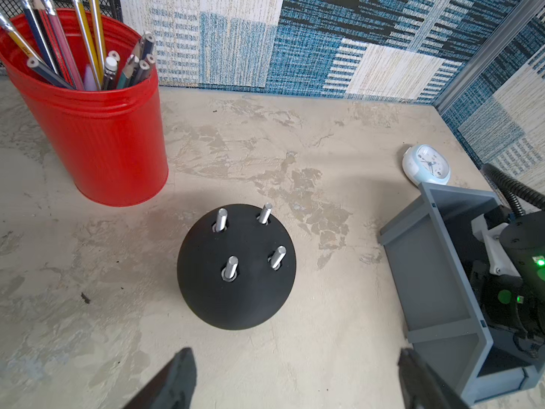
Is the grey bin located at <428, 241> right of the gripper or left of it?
Right.
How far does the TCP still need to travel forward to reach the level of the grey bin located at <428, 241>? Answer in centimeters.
22.6cm.
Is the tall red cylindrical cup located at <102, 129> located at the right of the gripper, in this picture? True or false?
False.
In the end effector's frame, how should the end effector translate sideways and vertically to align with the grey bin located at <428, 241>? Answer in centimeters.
17.2cm to the right, 9.0cm down.
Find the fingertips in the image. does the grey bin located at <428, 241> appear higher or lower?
Higher.
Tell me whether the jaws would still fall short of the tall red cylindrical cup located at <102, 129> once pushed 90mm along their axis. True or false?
True.
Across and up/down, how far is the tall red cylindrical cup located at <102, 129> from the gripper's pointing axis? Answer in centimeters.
17.1cm to the left, 5.4cm up.
